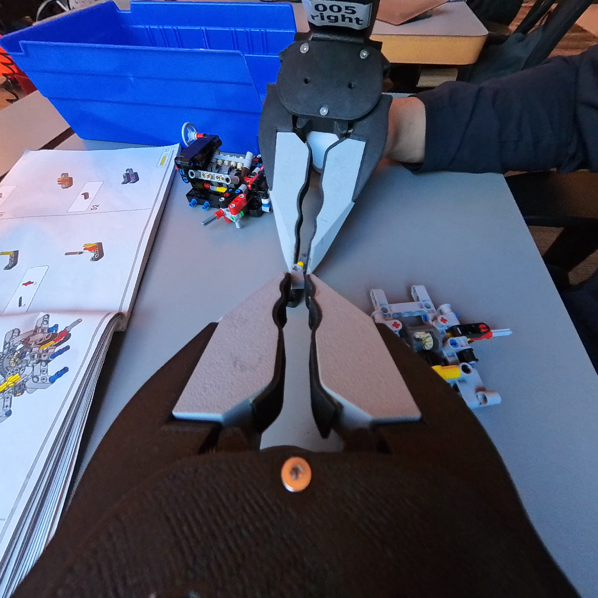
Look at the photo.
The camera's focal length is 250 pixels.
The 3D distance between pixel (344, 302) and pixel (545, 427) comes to 15.7 centimetres.
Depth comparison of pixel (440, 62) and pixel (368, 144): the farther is pixel (440, 62).
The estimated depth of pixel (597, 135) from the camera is 24.7 centimetres.
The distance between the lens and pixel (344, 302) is 10.7 centimetres.
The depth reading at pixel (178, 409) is 6.5 centimetres.
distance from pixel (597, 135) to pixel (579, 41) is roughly 461.5 centimetres
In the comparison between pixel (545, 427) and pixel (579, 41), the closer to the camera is pixel (545, 427).
